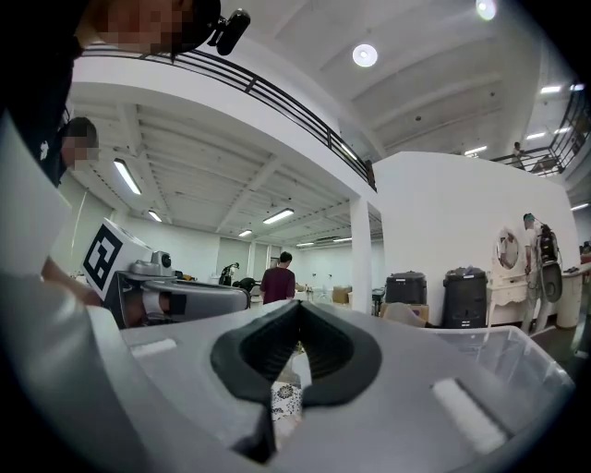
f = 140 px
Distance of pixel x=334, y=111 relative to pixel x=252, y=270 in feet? 21.1
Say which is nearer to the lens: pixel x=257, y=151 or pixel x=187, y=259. pixel x=257, y=151
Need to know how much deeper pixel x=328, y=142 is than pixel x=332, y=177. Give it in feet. 1.2
